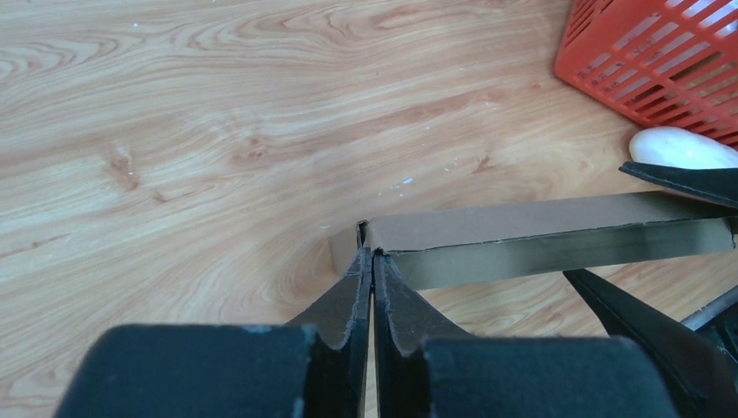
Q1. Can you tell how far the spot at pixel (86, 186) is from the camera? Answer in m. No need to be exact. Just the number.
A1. 0.25

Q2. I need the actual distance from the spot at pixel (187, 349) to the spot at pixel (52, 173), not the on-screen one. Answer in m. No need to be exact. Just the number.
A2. 0.30

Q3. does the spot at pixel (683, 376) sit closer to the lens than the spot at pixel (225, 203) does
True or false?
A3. True

